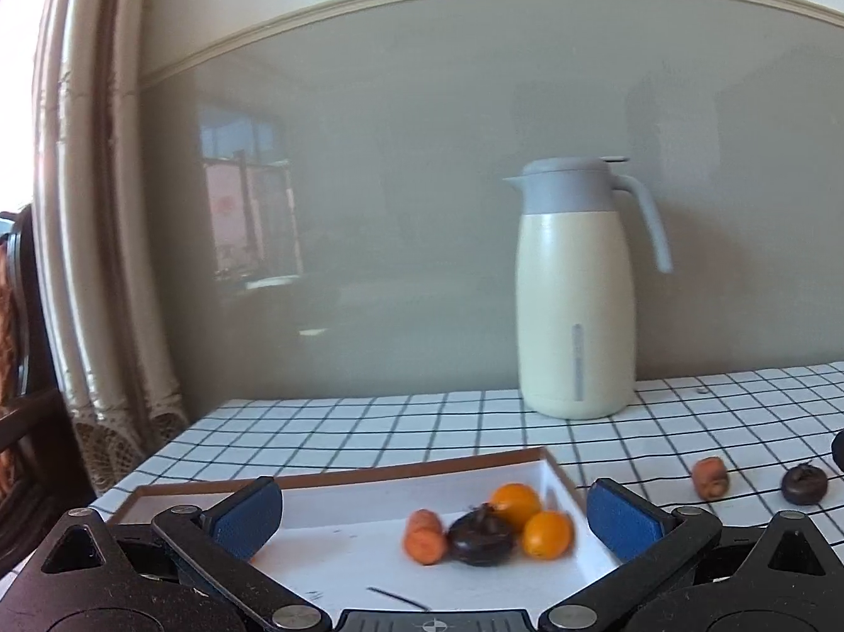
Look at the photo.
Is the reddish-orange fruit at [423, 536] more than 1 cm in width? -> yes
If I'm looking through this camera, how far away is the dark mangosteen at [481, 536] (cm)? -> 28.0 cm from the camera.
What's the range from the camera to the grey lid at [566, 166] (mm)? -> The depth is 422 mm.
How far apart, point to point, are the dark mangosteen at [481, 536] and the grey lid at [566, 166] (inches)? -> About 13.8 in.
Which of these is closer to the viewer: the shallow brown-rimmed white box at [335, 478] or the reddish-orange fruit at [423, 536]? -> Closer: the reddish-orange fruit
